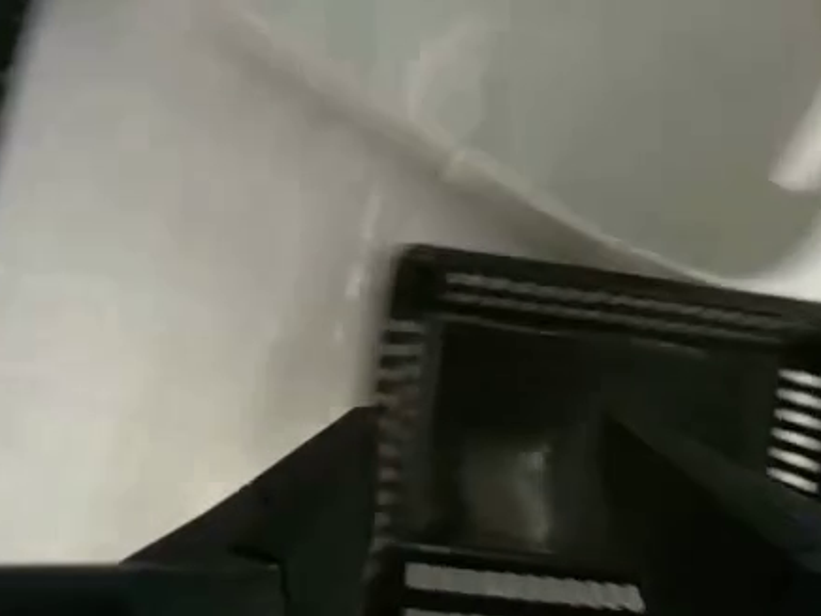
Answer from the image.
How much approach distance remains between the fingertips and the black basket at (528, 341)? 10.2 centimeters.
How far left/right must the TCP travel to sit in line with the black basket? 1.6 centimeters right.
